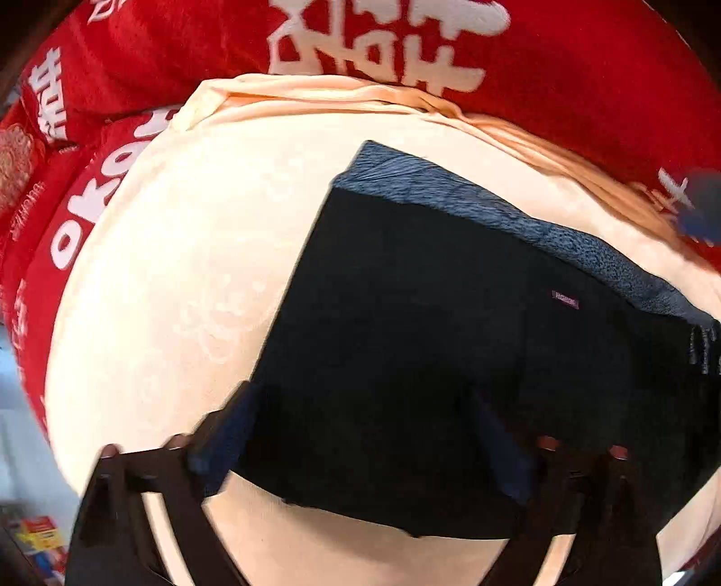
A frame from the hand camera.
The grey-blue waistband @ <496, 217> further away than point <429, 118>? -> nope
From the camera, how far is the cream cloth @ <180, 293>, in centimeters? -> Looks like 14.9 cm.
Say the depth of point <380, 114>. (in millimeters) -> The depth is 206 mm.
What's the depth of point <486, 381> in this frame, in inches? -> That's 4.7 in.
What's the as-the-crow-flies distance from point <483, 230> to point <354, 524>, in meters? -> About 0.173 m, straight-line.
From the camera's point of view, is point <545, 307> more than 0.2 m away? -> nope
